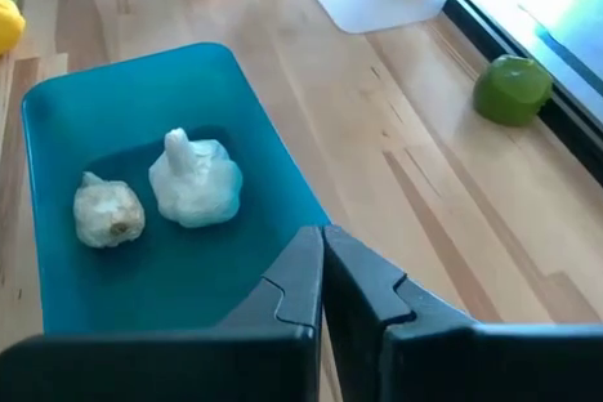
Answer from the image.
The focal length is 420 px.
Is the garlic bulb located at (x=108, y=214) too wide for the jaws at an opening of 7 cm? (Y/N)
N
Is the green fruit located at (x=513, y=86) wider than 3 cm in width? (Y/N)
Y
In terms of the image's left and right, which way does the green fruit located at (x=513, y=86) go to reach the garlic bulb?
left
